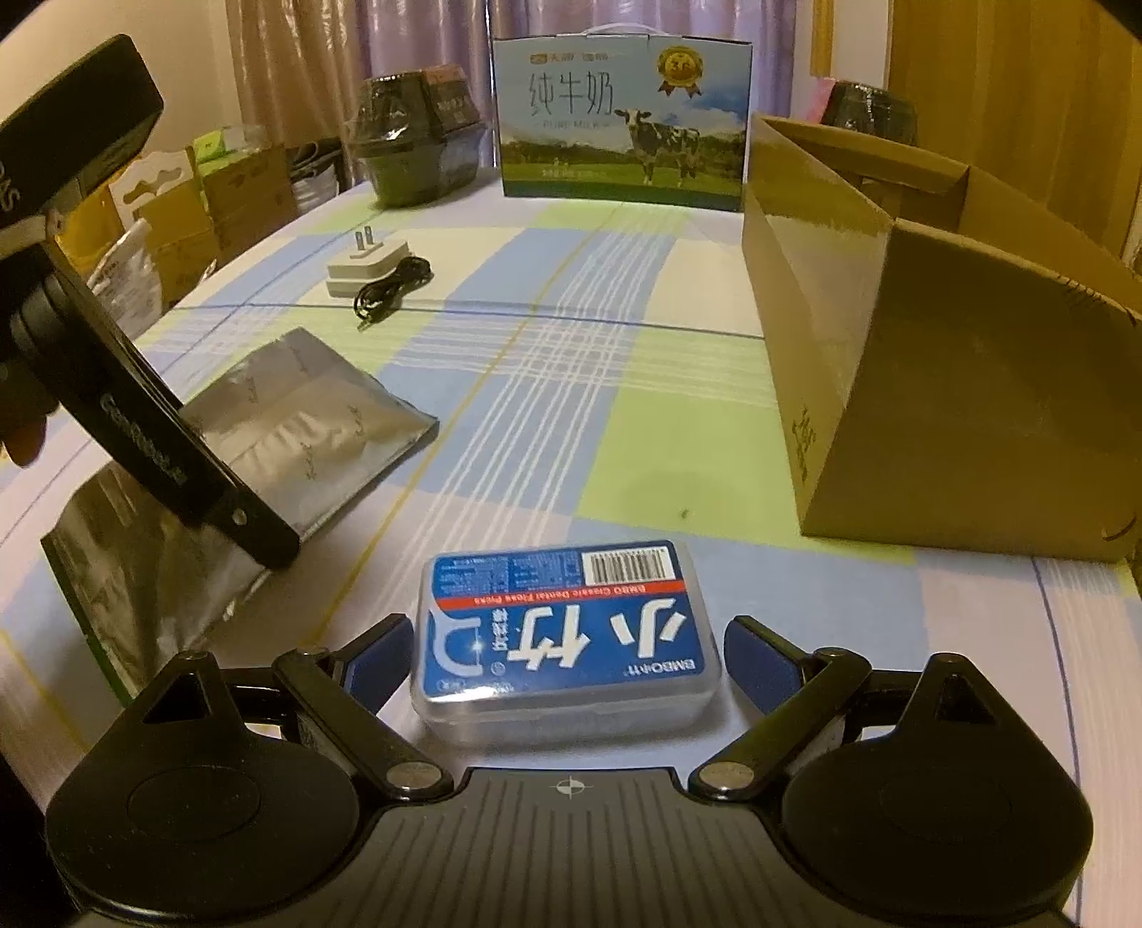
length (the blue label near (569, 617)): 7 centimetres
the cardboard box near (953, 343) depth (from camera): 13 centimetres
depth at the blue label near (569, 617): 13 centimetres
